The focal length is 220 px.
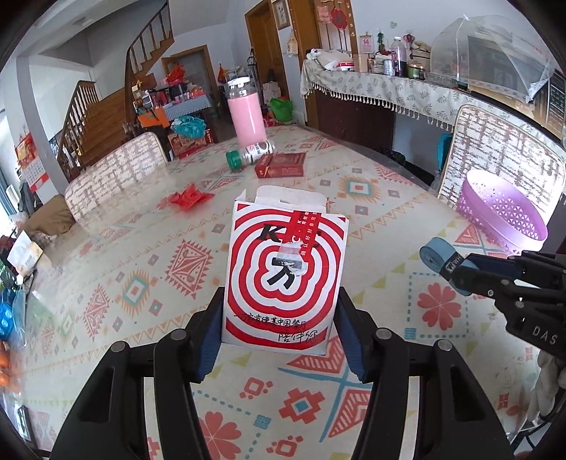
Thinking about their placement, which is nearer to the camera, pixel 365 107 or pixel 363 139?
pixel 365 107

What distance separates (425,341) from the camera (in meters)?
0.150

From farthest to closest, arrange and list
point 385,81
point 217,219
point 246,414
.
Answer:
point 385,81, point 217,219, point 246,414

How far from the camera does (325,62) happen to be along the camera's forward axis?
1.204m

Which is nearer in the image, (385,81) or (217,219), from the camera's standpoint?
(217,219)

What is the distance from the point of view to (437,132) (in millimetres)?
1151

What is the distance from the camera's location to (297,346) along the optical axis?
0.092 meters

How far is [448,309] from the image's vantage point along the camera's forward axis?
163mm

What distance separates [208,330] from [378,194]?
1.018ft

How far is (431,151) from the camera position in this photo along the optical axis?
130.9 centimetres

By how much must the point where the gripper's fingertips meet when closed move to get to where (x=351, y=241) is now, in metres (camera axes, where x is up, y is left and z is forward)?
(0.027, -0.085, 0.122)

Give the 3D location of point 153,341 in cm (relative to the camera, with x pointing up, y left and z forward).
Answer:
(-12.1, 14.5, 19.3)

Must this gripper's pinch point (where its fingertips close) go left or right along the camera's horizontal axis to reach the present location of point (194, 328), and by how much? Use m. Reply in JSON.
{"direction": "left", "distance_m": 0.036}

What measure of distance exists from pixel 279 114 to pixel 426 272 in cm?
297.7

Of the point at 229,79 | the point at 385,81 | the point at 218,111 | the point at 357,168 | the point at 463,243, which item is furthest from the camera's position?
the point at 218,111

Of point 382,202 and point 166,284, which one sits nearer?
point 166,284

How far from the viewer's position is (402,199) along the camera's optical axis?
0.292 meters

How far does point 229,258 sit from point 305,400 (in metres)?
0.135

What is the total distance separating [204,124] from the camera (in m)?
2.172

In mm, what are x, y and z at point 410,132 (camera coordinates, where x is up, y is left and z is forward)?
(841, -1056, 1402)

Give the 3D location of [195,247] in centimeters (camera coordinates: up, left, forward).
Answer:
(-1.8, 12.2, 29.2)

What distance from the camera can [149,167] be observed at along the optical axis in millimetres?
571

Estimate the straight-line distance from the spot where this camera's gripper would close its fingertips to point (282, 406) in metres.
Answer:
0.106

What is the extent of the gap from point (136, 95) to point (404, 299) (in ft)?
10.528

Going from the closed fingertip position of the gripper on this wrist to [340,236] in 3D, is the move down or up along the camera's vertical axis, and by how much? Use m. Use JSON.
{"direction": "up", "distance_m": 0.034}

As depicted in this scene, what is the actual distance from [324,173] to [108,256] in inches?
17.27

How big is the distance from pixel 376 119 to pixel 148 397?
5.897ft
